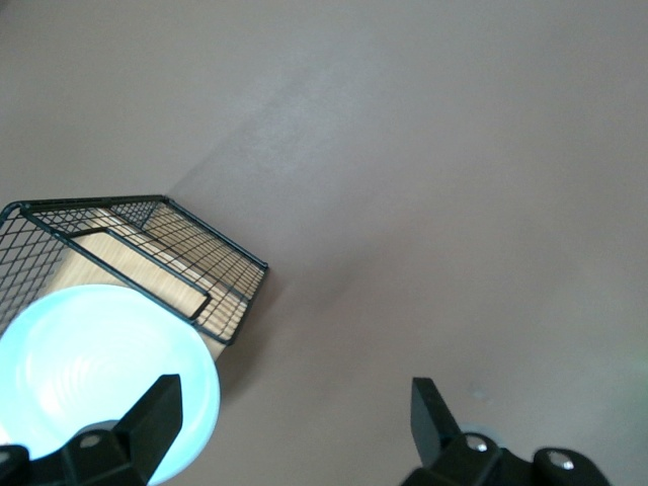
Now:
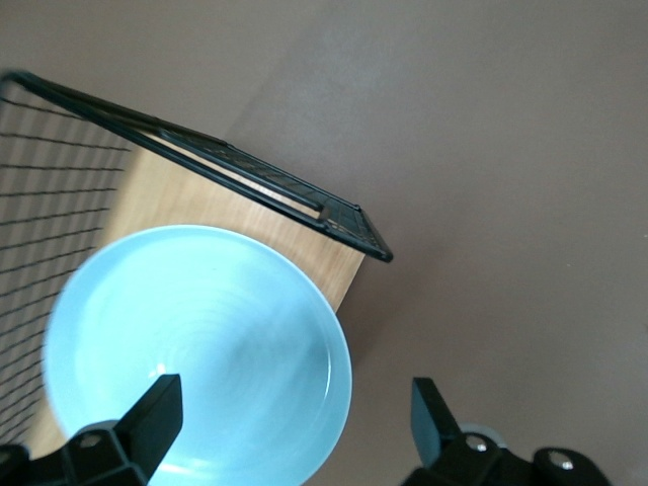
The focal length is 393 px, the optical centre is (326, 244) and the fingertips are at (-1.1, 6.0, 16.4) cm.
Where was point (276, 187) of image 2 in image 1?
[184, 268]
